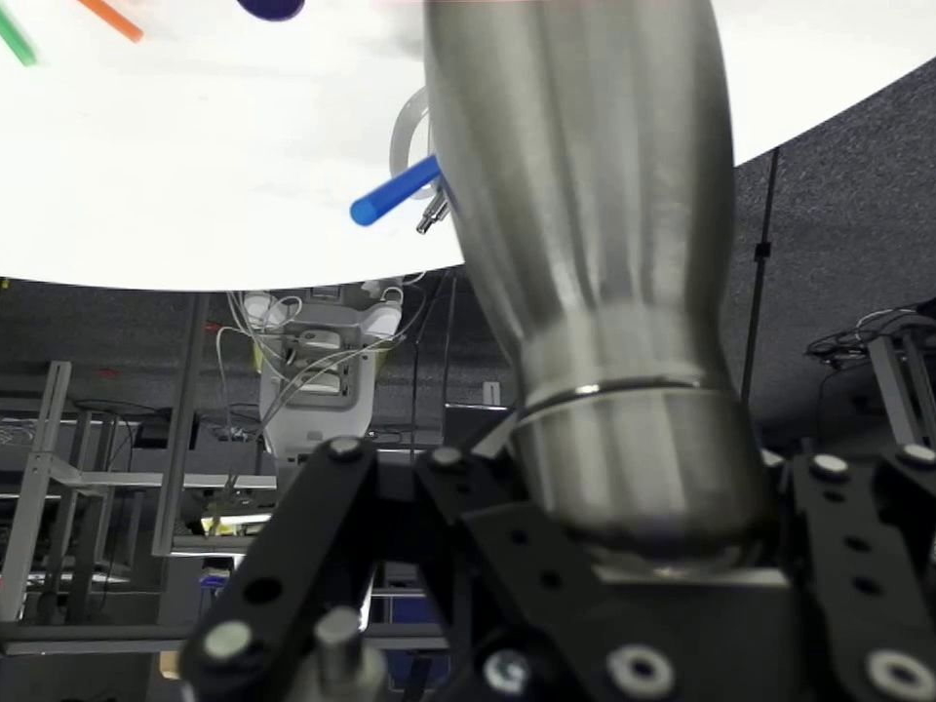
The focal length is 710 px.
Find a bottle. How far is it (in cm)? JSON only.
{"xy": [587, 185], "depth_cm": 12.3}
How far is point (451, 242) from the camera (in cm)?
65.5
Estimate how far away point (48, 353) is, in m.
3.990
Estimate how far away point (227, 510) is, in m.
2.160
